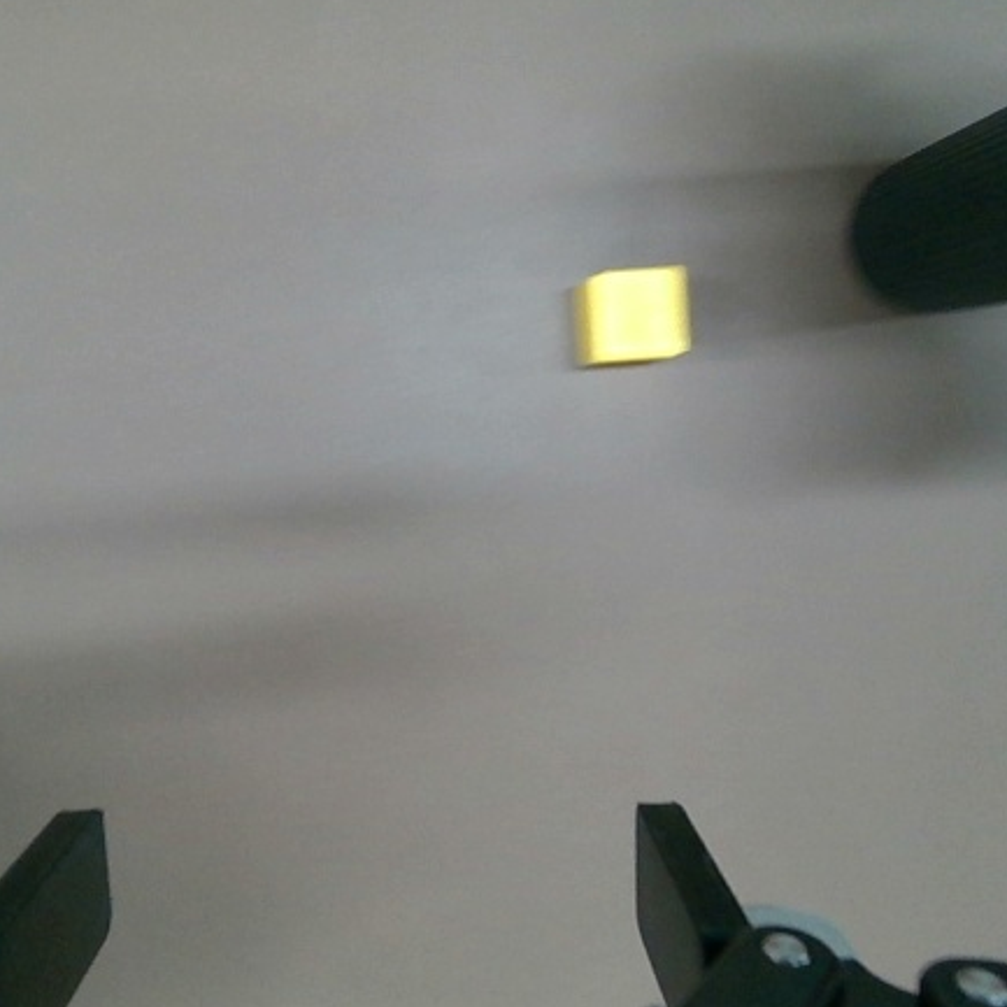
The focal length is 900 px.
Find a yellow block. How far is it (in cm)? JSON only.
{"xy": [629, 310], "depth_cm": 51.1}
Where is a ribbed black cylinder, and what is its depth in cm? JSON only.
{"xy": [975, 222], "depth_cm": 44.0}
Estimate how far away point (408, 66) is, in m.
0.54
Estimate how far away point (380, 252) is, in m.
0.55
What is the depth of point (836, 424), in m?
0.57
